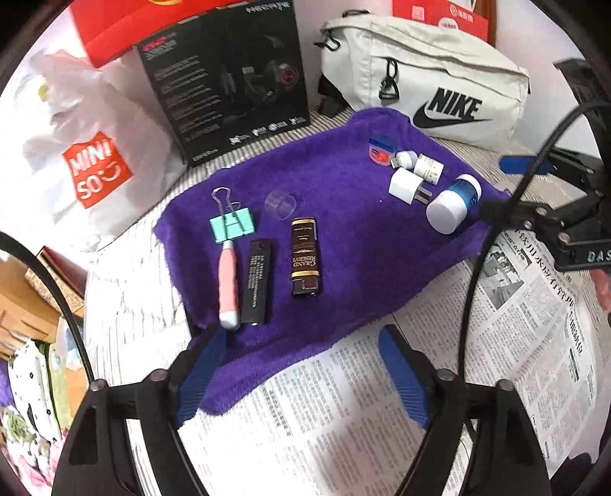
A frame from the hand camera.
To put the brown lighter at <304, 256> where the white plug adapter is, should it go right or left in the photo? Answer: Right.
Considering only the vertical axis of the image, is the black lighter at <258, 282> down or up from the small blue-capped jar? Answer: Down.
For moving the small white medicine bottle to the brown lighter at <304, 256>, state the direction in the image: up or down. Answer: Down.
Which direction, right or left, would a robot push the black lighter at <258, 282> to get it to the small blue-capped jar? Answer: Right.
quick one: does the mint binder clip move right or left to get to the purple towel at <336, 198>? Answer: Right.
